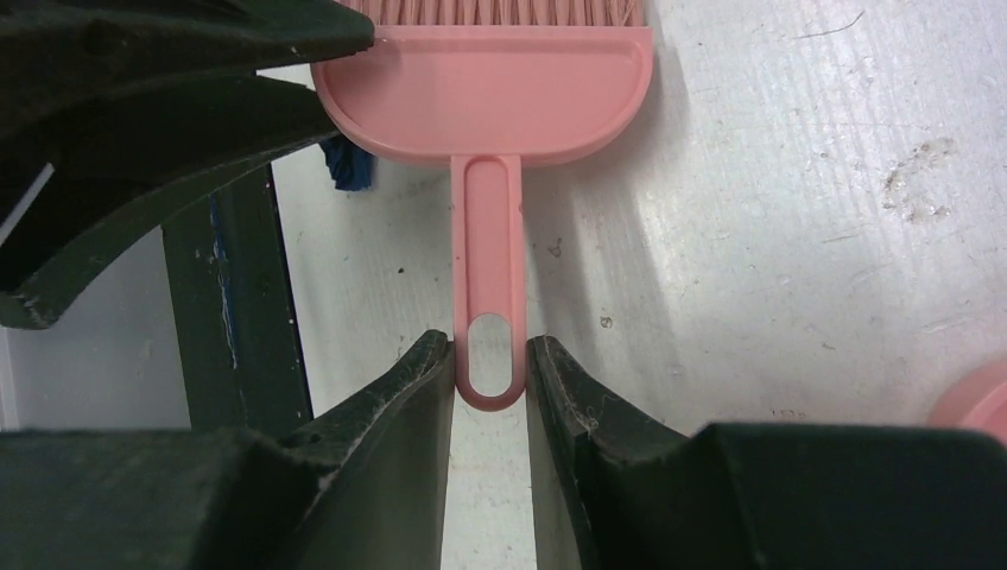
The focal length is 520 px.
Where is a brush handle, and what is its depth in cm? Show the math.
Position in the image: (487, 219)
Opposite edges: (454, 283), (524, 282)
Size in pixels = √((524 - 454)² + (283 - 282)²) = 70 px
Physical size ≈ 2.1 cm
Distance from the camera = focal length × physical size / size in pixels = 520 × 2.1 / 70 = 15.6 cm
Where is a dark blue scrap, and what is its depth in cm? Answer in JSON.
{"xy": [347, 159], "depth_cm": 27.4}
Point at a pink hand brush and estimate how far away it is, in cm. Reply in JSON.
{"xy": [494, 86], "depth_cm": 17.1}
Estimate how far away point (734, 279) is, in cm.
18.5
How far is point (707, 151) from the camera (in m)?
0.189
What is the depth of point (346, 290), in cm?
29.1
